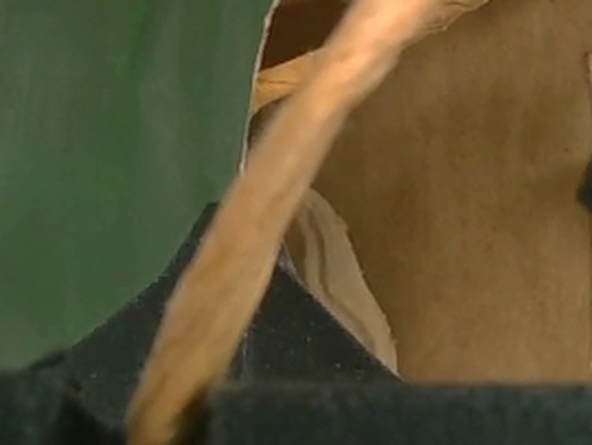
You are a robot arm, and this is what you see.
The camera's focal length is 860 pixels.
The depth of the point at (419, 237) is 26.9 centimeters.
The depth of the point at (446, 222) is 26.1 centimeters.
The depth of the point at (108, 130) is 19.9 centimeters.
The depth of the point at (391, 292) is 28.1 centimeters.
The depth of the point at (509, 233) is 24.4 centimeters.
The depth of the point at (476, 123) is 24.5 centimeters.
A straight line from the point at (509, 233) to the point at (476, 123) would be 3.2 centimeters long.
